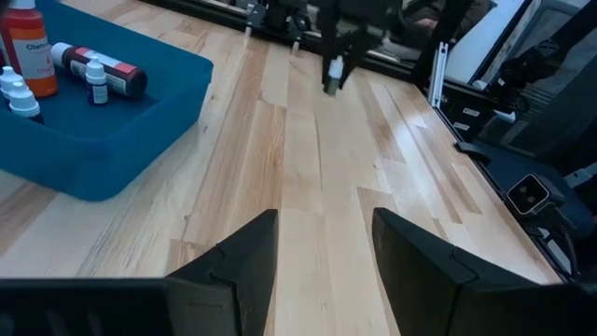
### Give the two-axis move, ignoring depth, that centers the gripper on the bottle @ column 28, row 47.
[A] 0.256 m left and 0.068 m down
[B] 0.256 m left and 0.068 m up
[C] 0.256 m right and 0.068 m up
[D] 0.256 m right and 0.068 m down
[B] 0.256 m left and 0.068 m up

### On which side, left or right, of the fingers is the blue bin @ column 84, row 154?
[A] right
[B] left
[B] left

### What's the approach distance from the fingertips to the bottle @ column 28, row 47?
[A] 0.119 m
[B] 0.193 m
[B] 0.193 m

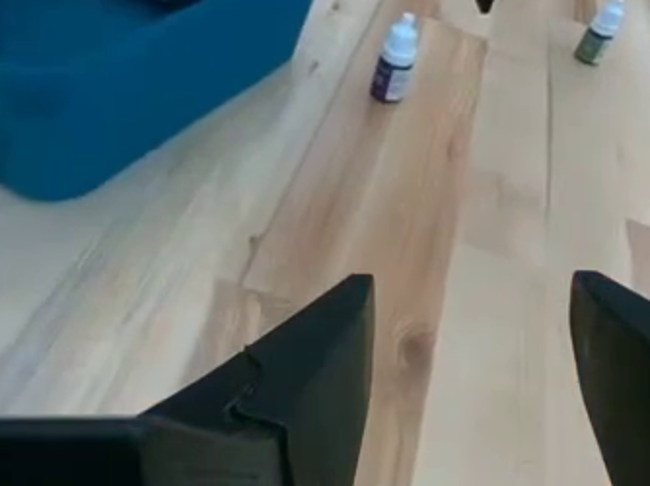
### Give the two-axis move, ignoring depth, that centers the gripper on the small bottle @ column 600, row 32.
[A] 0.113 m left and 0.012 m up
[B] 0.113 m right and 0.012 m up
[B] 0.113 m right and 0.012 m up

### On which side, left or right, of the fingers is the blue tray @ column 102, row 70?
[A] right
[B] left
[B] left

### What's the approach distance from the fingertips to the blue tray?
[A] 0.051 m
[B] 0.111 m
[B] 0.111 m

